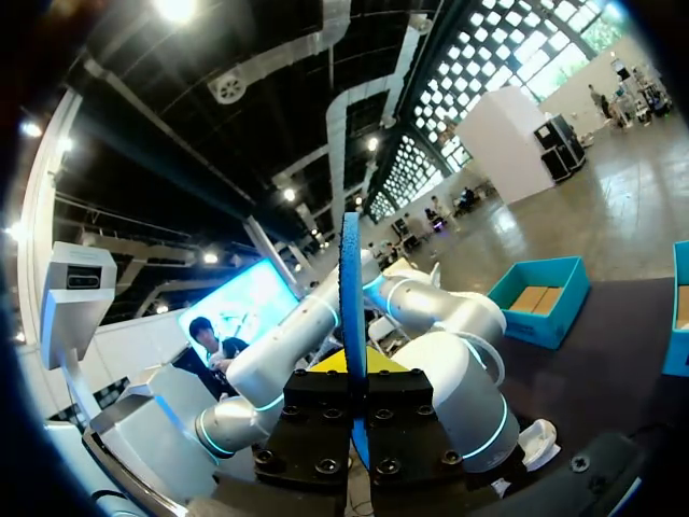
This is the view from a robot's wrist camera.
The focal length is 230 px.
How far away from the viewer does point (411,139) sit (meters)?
7.18 m
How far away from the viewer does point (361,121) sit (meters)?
6.18 m
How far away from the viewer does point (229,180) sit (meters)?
5.60 m
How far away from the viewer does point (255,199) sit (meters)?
6.72 m
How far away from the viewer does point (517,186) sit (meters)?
4.52 m
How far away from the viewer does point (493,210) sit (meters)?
5.76 m
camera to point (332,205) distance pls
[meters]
8.36 m
